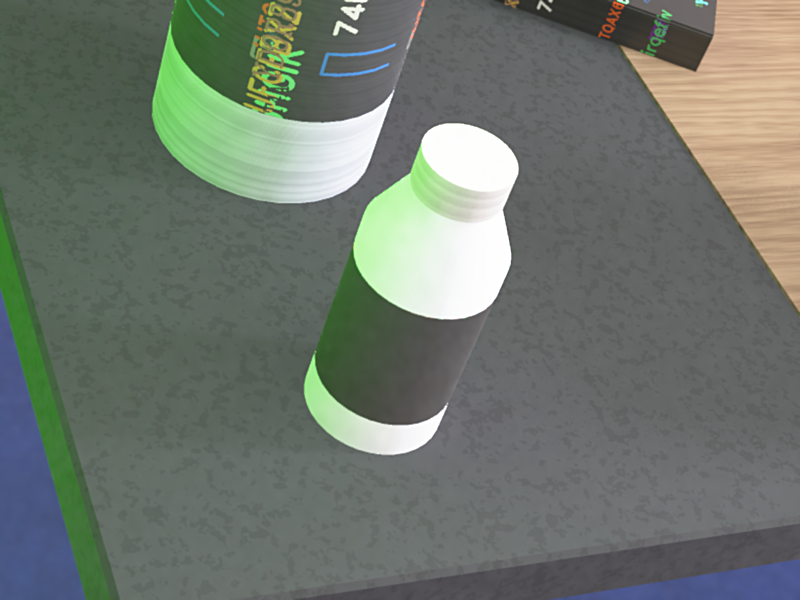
Query: What distance separates the surface at x=126, y=346 from the bottle seen at x=414, y=294?
1: 4 in 2: 1 in 3: 2 in
Result: 1
Query: What distance separates the surface at x=487, y=283 from the surface at x=385, y=179?
1: 4 in 2: 6 in
Result: 2
Query: What distance separates the surface at x=475, y=355 from the surface at x=353, y=307?
1: 6 in 2: 11 in 3: 4 in
Result: 3
